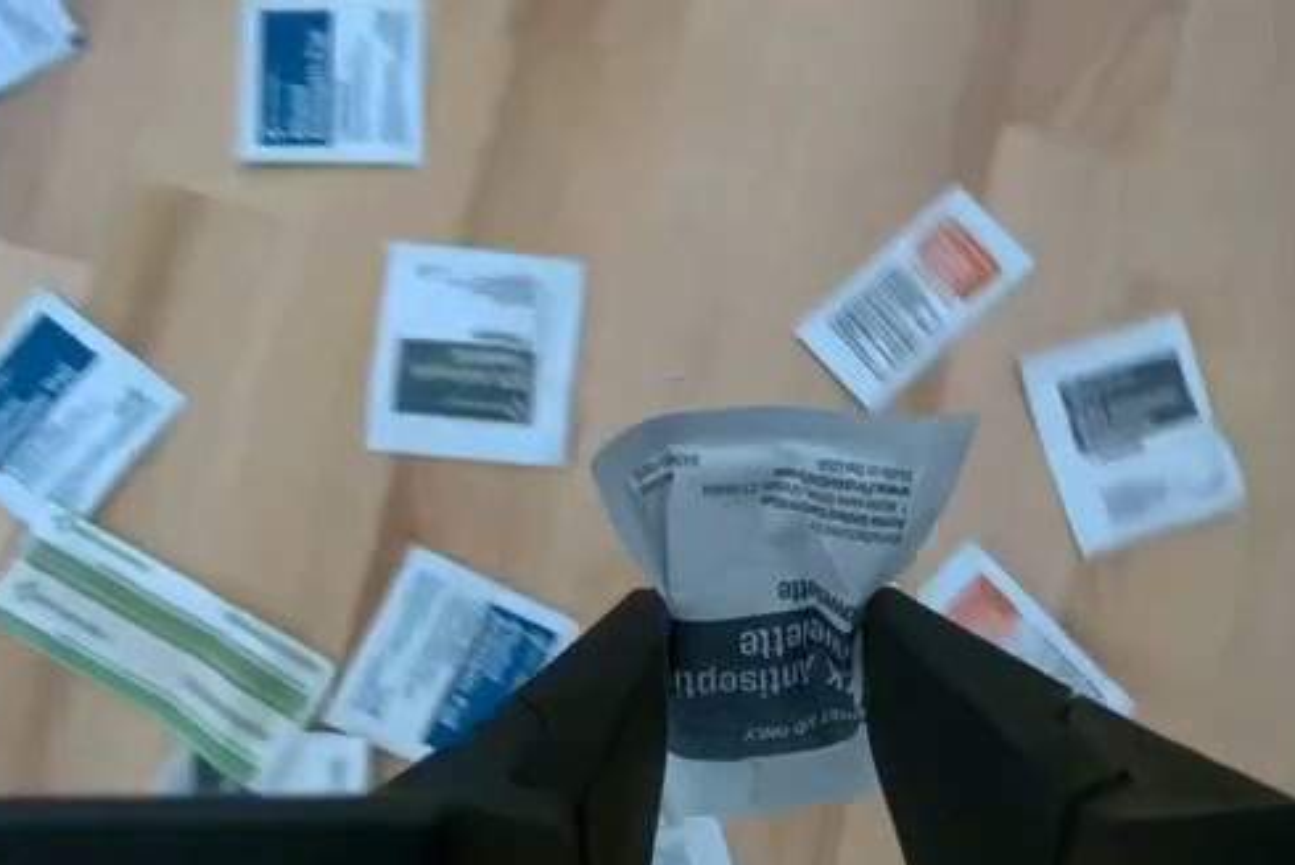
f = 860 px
(1) If the image were rotated 90 degrees clockwise, would the blue-printed packet seen at x=334, y=51 be above or below the white antiseptic towelette packet seen at x=88, y=599?
Solution: below
(2) Would cropping away the left half of this picture keep the blue-printed packet seen at x=334, y=51 in view?
Solution: no
(3) With pixel x increasing to the right, is the white antiseptic towelette packet seen at x=88, y=599's x-coordinate minus the image centre's x positive or negative?
Solution: negative
